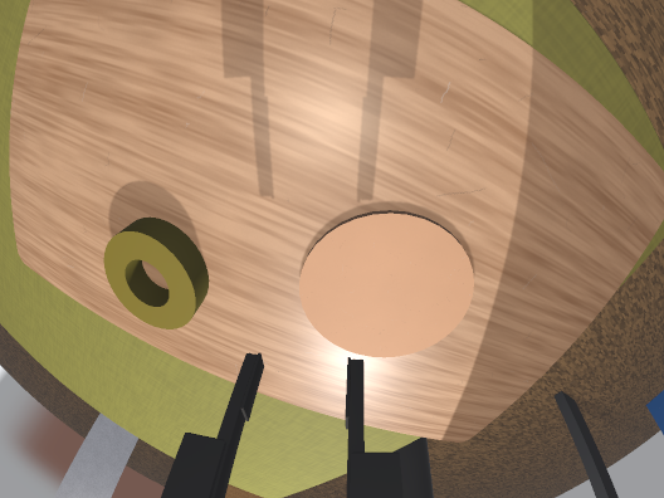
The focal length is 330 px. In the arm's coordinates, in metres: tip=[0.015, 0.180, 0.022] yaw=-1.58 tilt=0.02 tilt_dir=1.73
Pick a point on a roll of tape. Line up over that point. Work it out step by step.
Roll of tape: pixel (169, 259)
Spot straight below the gripper: (318, 297)
Error right in the picture ≈ -0.076 m
Error up in the picture ≈ 0.028 m
Picture right, in the arm's axes = (cos(yaw), sin(yaw)) = (cos(-1.58), sin(-1.58)) = (-0.009, -1.000)
Picture up, in the arm's axes = (-sin(yaw), cos(yaw)) = (1.000, -0.009)
Move = error right × picture right + error up × picture up = -0.076 × (-0.009, -1.000) + 0.028 × (1.000, -0.009) = (0.029, 0.076) m
New position = tip + move = (0.015, 0.180) + (0.029, 0.076) = (0.044, 0.256) m
Length of the move = √(0.029² + 0.076²) = 0.081 m
Lined up before moving (within 0.02 m)? 0.081 ≥ 0.02, so no
